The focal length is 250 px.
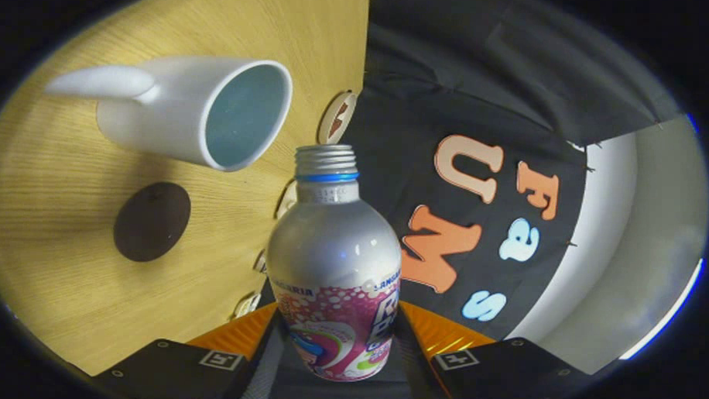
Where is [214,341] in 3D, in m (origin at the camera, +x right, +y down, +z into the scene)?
(-0.063, 0.075, 0.083)

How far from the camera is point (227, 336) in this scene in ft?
0.293

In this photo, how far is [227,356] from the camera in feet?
0.215

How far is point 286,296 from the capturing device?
0.106m

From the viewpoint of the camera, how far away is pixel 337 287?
0.319 ft

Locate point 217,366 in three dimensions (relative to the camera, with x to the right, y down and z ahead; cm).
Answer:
(-4.7, 6.7, 5.8)

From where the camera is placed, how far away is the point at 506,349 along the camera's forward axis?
0.068 meters

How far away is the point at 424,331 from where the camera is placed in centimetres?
10.2

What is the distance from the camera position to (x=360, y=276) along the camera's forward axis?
0.099 metres

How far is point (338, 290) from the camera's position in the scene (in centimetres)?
9.8

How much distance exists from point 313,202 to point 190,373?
0.318ft
